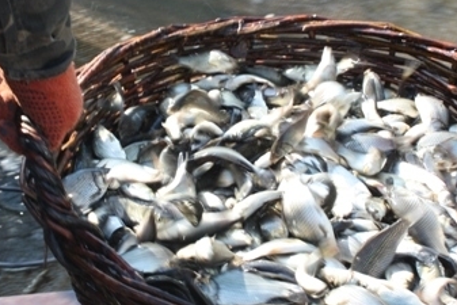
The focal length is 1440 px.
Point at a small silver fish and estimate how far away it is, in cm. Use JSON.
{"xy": [250, 290], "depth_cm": 146.5}
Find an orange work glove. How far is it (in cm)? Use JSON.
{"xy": [37, 106], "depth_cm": 136.9}
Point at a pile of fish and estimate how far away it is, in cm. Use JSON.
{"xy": [312, 198], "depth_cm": 157.9}
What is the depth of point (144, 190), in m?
1.639
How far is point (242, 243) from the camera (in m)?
1.574
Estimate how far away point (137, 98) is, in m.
1.822
